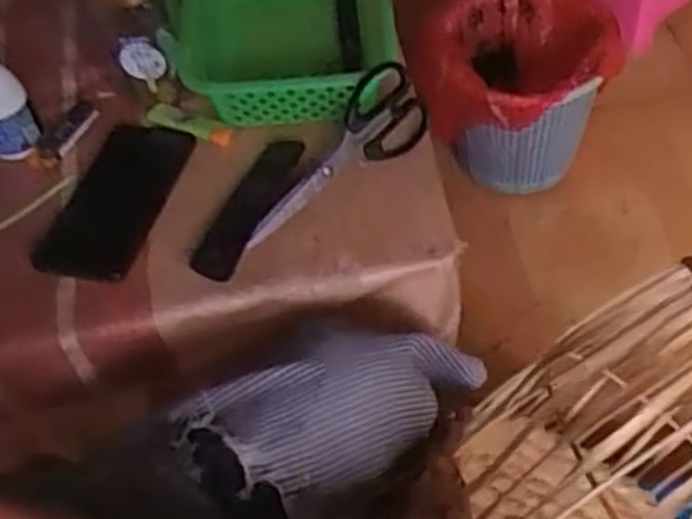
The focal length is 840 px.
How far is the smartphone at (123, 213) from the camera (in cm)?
68.3
